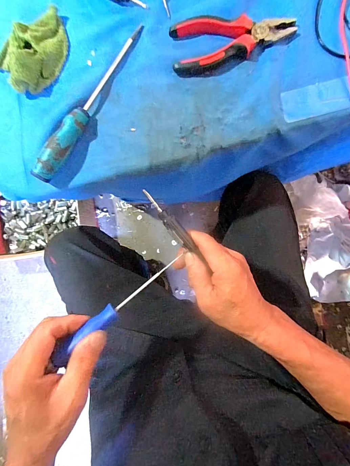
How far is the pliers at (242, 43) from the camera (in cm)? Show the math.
Edge pixels: (169, 36), (296, 21)
Real size across the view ≈ 16.6 cm
Apparent size = √((296 − 169)² + (36 − 21)²) = 128 px
Focal length ≈ 250 px
Depth = focal length × real size ÷ apparent size = 250 × 16.6 ÷ 128 = 32.4 cm
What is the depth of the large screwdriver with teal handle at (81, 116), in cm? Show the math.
Edge pixels: (140, 26), (38, 179)
Real size across the view ≈ 24.2 cm
Apparent size = √((140 − 38)² + (179 − 26)²) = 184 px
Depth = focal length × real size ÷ apparent size = 250 × 24.2 ÷ 184 = 32.9 cm
